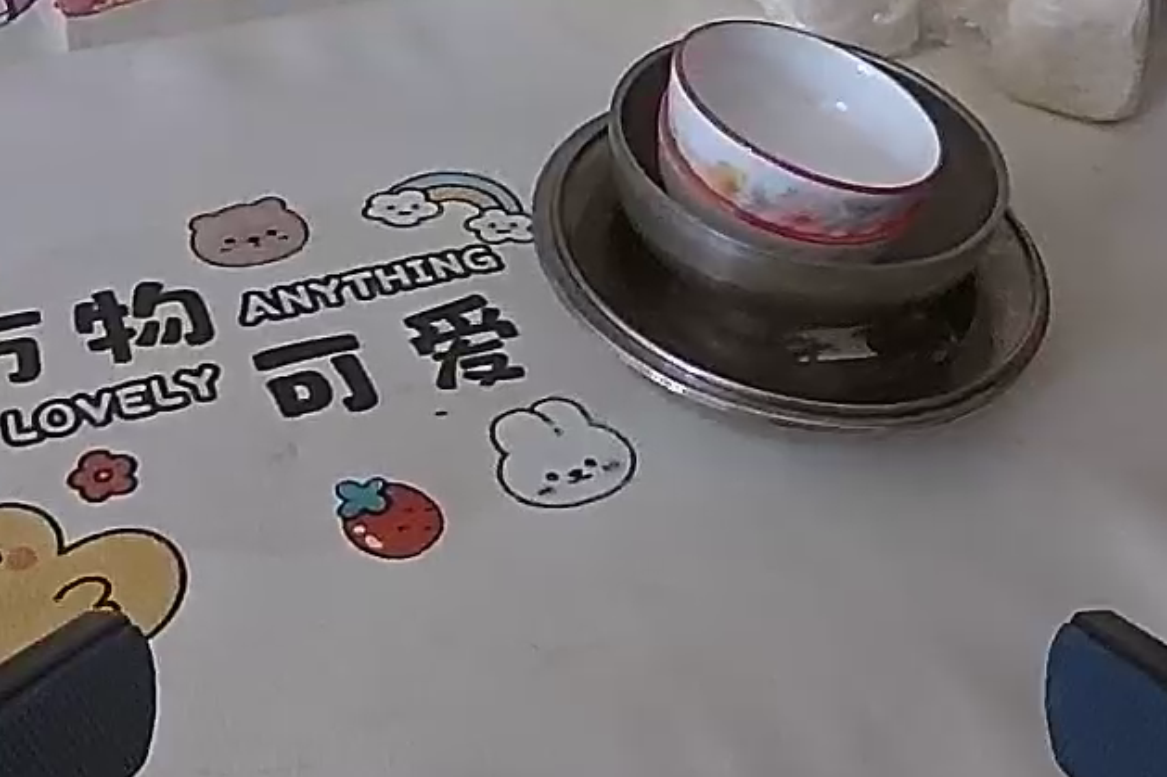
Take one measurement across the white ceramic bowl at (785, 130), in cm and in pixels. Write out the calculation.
Physical span ~ 8.4 cm
Edge pixels: (664, 93), (930, 181)
Span in the image = sqrt((930 - 664)**2 + (181 - 93)**2) = 280 px
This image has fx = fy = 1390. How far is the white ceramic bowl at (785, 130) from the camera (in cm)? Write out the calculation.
Distance = focal length * physical span / span in the image = 1390 * 8.4 / 280 = 41.7 cm
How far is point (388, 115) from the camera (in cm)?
50.7
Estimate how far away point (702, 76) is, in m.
0.412
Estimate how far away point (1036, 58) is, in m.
0.555
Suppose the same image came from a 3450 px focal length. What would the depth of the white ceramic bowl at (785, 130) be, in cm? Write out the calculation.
Distance = focal length * physical span / span in the image = 3450 * 8.4 / 280 = 103.5 cm
